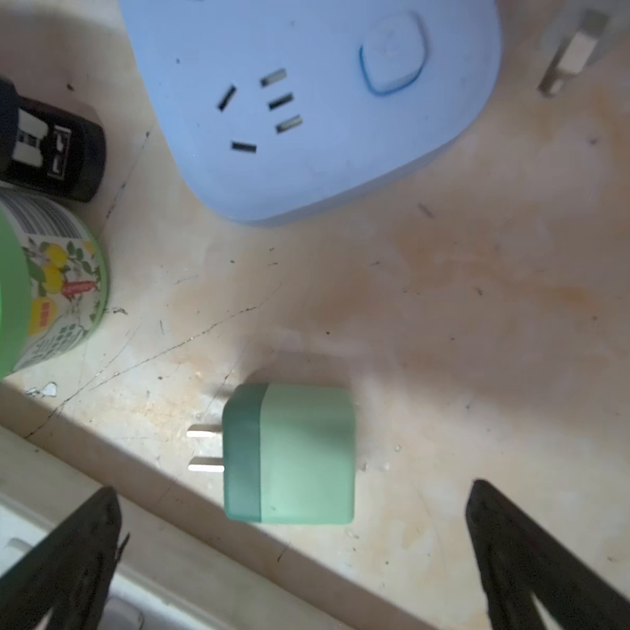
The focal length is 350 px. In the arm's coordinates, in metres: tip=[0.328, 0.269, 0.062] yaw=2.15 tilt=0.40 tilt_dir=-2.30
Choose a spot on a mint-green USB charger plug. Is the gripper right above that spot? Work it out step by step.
Mint-green USB charger plug: pixel (288, 429)
Where the gripper would land: (293, 463)
Gap right in the image ~ -0.001 m
Gap up in the image ~ 0.011 m
Image right, in the arm's axes = (cos(yaw), sin(yaw)) = (cos(2.15), sin(2.15)) = (-0.547, 0.837)
Image up, in the arm's axes = (-sin(yaw), cos(yaw)) = (-0.837, -0.547)
Move = gap right * image right + gap up * image up = -0.001 * (-0.547, 0.837) + 0.011 * (-0.837, -0.547) = (-0.009, -0.007) m
Target = tip + move = (0.328, 0.269) + (-0.009, -0.007) = (0.319, 0.262) m
Length of the move = sqrt((-0.009)**2 + (-0.007)**2) = 0.011 m
Lined up (within 0.02 m)? 0.011 < 0.02, so yes
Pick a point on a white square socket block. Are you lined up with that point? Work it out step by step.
White square socket block: pixel (308, 99)
Where the gripper would land: (293, 463)
Gap right in the image ~ 0.005 m
Gap up in the image ~ 0.104 m
Image right, in the arm's axes = (cos(yaw), sin(yaw)) = (cos(2.15), sin(2.15)) = (-0.547, 0.837)
Image up, in the arm's axes = (-sin(yaw), cos(yaw)) = (-0.837, -0.547)
Move = gap right * image right + gap up * image up = 0.005 * (-0.547, 0.837) + 0.104 * (-0.837, -0.547) = (-0.090, -0.053) m
Target = tip + move = (0.328, 0.269) + (-0.090, -0.053) = (0.238, 0.216) m
Length of the move = sqrt((-0.090)**2 + (-0.053)**2) = 0.104 m
Lined up (within 0.02 m)? 0.104 >= 0.02, so no
